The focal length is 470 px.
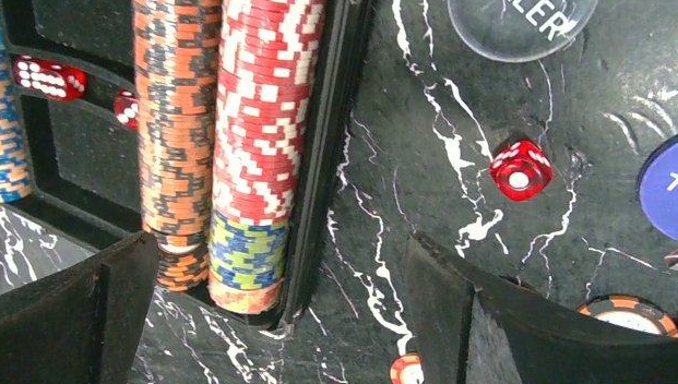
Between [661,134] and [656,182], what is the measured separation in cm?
1.8

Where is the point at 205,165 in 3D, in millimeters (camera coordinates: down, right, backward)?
(-13, -64, -221)

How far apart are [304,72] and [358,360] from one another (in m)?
0.190

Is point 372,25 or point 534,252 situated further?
point 534,252

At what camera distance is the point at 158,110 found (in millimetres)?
200

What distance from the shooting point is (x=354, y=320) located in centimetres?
27.9

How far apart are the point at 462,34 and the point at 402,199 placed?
80mm

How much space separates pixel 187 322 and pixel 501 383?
12.01 inches

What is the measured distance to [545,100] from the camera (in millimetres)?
188

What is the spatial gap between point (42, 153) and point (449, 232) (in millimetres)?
258

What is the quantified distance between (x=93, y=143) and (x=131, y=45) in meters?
0.080

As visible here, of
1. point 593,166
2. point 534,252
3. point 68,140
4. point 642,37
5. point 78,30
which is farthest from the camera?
point 68,140

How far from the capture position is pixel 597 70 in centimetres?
17.7

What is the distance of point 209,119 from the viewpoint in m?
0.209

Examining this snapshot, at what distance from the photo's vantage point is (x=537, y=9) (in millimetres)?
173

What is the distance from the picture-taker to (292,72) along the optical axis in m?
0.175

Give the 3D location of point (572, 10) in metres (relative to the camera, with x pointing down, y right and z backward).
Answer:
(-0.063, 0.080, -0.168)

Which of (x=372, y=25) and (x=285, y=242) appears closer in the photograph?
(x=372, y=25)

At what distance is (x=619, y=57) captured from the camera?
0.173m

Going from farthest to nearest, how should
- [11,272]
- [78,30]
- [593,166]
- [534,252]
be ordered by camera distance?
[11,272]
[78,30]
[534,252]
[593,166]

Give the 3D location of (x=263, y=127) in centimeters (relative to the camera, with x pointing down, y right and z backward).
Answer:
(-2.6, -3.0, -18.5)

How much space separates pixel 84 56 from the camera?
248mm
